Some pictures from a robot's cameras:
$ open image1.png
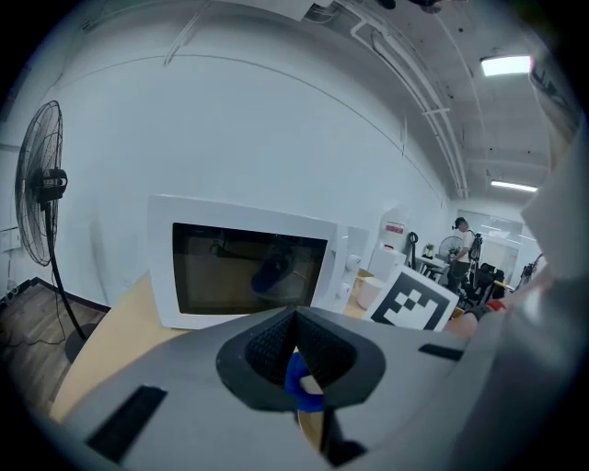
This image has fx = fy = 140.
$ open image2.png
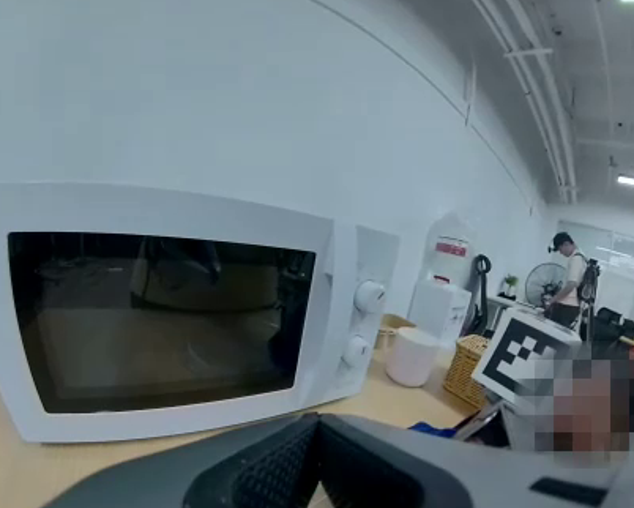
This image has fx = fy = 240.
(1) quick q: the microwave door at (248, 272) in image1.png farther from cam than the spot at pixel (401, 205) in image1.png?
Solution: no
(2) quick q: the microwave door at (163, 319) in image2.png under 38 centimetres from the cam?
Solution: yes
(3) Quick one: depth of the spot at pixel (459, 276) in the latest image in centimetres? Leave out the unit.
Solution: 139.2
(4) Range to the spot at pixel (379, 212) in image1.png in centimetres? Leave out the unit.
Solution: 133.9
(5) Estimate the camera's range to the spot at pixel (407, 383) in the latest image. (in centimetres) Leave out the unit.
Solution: 37.6
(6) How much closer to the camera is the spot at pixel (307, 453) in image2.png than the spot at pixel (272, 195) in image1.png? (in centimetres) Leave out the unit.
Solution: 82.2
